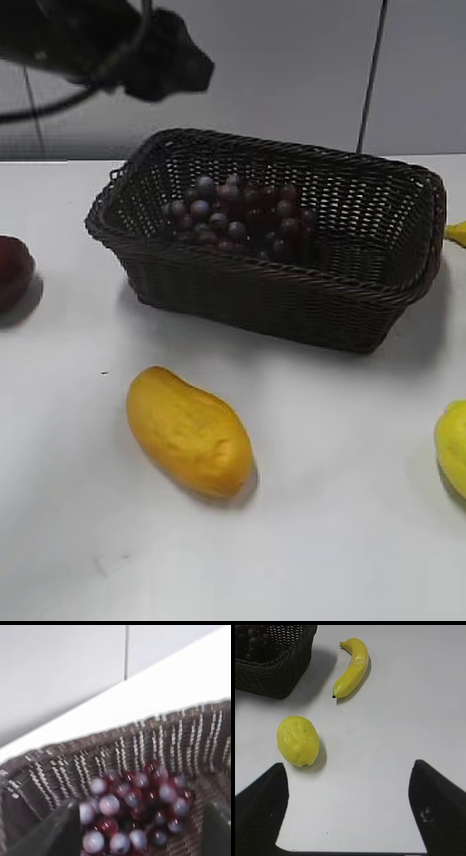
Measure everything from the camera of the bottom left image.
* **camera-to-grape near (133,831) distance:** 340 mm
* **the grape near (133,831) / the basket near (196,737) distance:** 130 mm
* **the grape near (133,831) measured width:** 16 mm
